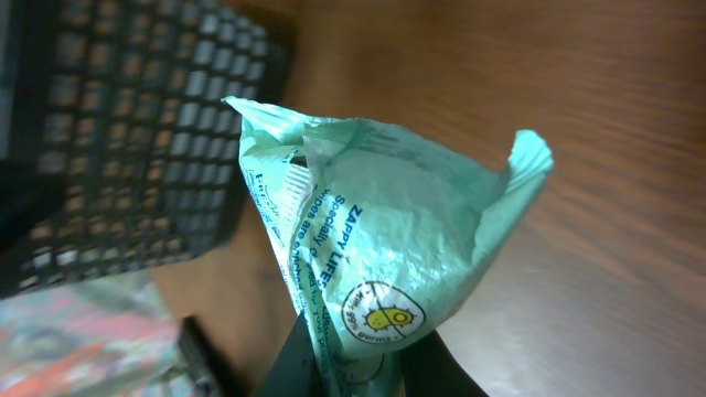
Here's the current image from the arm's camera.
* **the surface at (31, 243) distance from viewpoint (inches):** 14.0
* **the surface at (512, 186) distance from viewpoint (inches):** 2.8
* **the surface at (94, 333) distance from viewpoint (inches):** 36.4
* **the surface at (284, 72) distance from viewpoint (inches):** 18.9
* **the surface at (560, 275) distance from viewpoint (inches):** 9.9
